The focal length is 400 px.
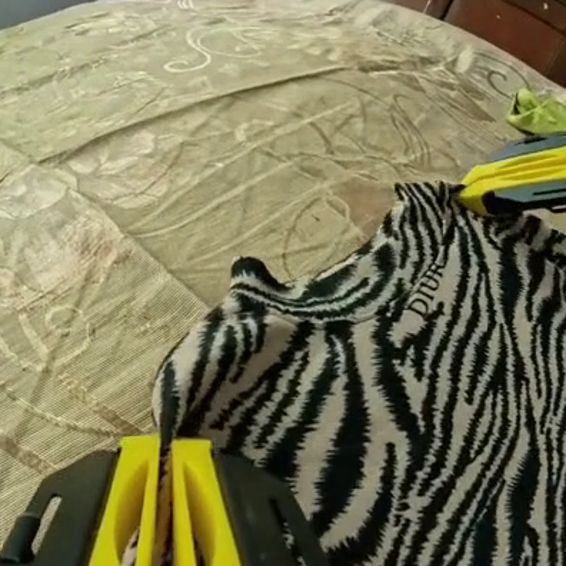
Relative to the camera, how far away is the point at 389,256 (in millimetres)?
291

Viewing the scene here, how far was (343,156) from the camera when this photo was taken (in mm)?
392

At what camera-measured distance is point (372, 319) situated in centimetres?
24.7

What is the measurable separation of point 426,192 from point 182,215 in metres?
0.206

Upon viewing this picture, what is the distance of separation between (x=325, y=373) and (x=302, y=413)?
0.089 feet

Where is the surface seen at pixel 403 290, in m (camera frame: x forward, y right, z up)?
(0.275, 0.079, -0.002)

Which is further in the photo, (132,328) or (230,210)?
(230,210)

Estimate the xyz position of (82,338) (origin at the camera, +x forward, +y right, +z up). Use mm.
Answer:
(198, -105, -24)

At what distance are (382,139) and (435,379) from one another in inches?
11.53

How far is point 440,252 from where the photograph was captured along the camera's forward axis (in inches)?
12.60

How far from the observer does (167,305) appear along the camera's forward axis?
0.741ft

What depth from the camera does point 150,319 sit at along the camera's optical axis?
0.216 metres

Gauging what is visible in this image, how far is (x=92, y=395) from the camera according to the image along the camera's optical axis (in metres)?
0.176

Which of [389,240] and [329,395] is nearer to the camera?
[329,395]

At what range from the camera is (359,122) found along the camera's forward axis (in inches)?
17.97

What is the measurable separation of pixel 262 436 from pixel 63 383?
0.103 metres

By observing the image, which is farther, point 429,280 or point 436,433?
point 429,280

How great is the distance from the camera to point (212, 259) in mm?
258

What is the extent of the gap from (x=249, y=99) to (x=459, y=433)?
14.89 inches

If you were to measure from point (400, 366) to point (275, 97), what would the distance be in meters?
0.343

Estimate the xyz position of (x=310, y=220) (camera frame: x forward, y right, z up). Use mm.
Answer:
(310, 21, 45)
